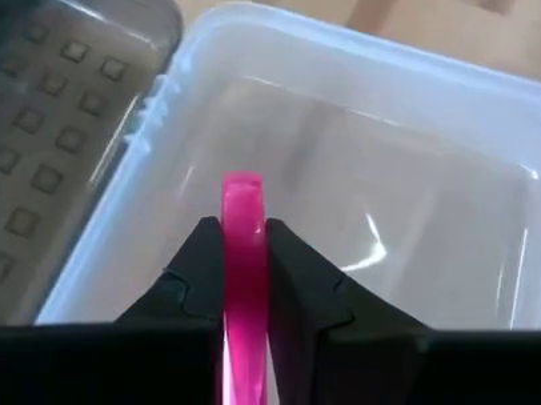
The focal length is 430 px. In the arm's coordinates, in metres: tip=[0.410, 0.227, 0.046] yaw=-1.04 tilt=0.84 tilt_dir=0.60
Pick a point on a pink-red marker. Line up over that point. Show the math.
Pink-red marker: pixel (243, 265)
Going straight down, the gripper lands at: (252, 244)
Error right in the image ≈ -0.002 m
Error up in the image ≈ -0.009 m
Image right, in the arm's axes = (cos(yaw), sin(yaw)) = (cos(-1.04), sin(-1.04)) = (0.506, -0.862)
Image up, in the arm's axes = (-sin(yaw), cos(yaw)) = (0.862, 0.506)
Move = error right · image right + error up · image up = -0.002 · (0.506, -0.862) + (-0.009) · (0.862, 0.506) = (-0.009, -0.003) m
New position = tip + move = (0.410, 0.227) + (-0.009, -0.003) = (0.401, 0.224) m
Length of the move = √((-0.009)² + (-0.003)²) = 0.009 m
Already lined up (within 0.02 m)? 0.009 < 0.02, so yes
